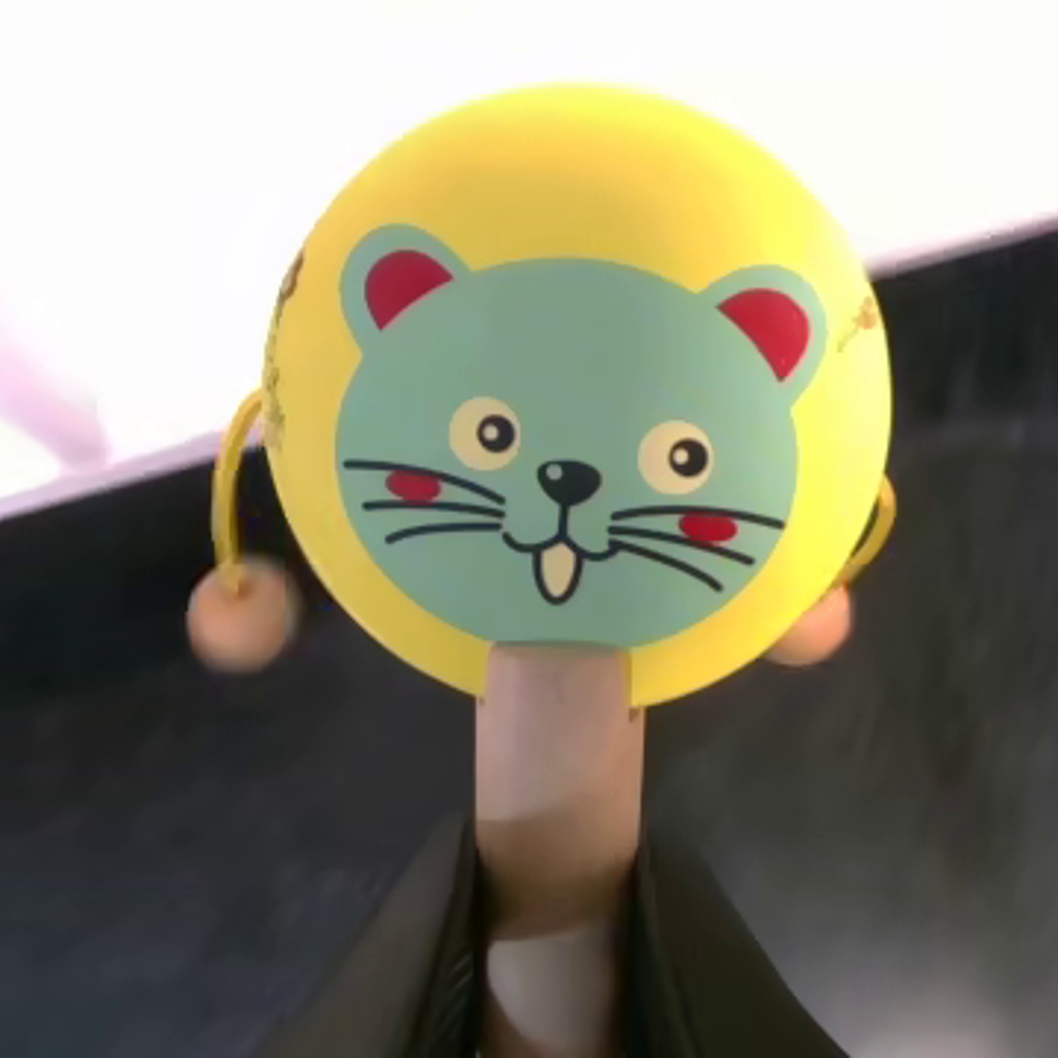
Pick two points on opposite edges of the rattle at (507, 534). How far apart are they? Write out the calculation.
Physical size: about 4.3 cm
Edge pixels: (257, 393), (741, 666)
Size in the image = sqrt((741 - 257)^2 + (666 - 393)^2) = 556 px
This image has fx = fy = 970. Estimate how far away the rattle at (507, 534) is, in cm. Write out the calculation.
Depth = focal length * physical size / size in the image = 970 * 4.3 / 556 = 7.5 cm
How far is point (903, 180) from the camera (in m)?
0.21
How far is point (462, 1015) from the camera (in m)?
0.07
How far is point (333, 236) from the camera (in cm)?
7.1
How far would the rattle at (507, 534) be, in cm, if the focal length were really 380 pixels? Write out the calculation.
Depth = focal length * physical size / size in the image = 380 * 4.3 / 556 = 2.9 cm
